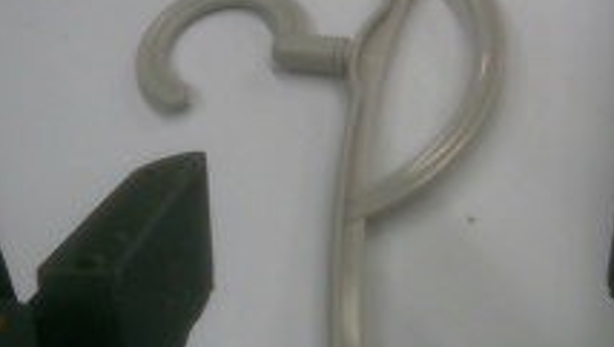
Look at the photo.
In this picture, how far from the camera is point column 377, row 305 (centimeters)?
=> 18 cm.
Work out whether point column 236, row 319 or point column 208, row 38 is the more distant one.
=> Looks like point column 208, row 38.
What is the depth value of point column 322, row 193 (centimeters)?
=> Close to 20 cm.
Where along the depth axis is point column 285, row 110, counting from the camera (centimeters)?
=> That's 22 cm.
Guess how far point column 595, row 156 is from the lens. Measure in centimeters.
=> The camera is 19 cm from point column 595, row 156.
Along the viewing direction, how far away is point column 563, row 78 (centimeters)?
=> It's roughly 20 cm from the lens.
